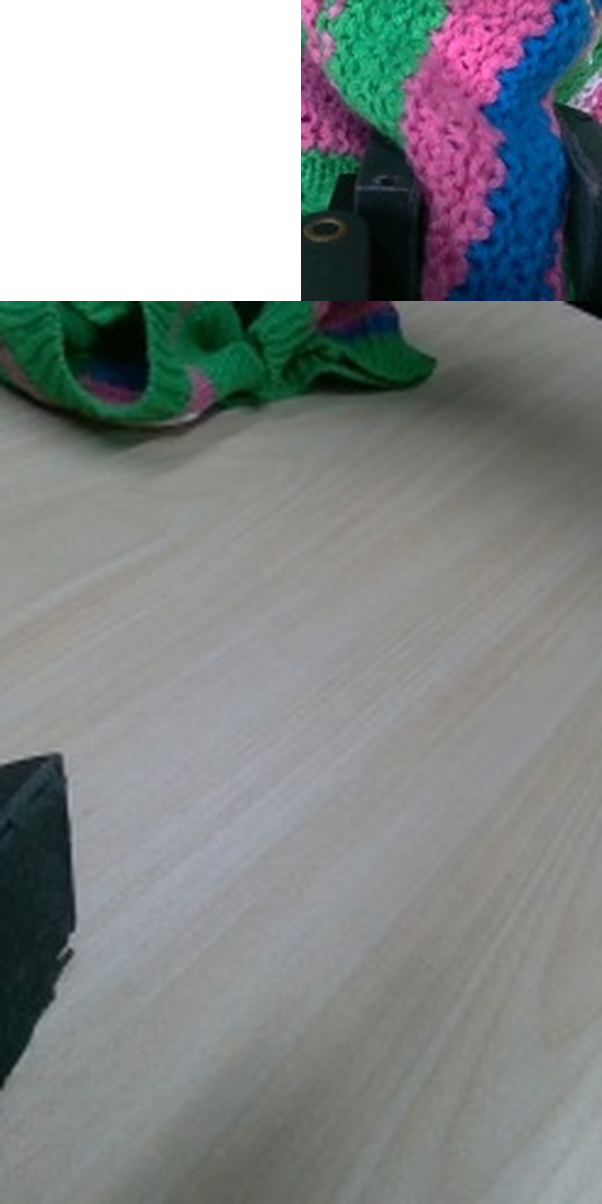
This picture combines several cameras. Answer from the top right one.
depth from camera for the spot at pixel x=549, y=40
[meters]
Approx. 0.076 m
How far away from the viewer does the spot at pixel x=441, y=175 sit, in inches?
Approx. 2.9 in
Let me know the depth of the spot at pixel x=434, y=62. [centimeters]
Approx. 7.7 cm
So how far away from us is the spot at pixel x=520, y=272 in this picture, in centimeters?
Approx. 7.2 cm
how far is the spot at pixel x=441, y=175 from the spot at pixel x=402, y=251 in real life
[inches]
Approx. 0.4 in
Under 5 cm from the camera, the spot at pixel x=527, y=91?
No
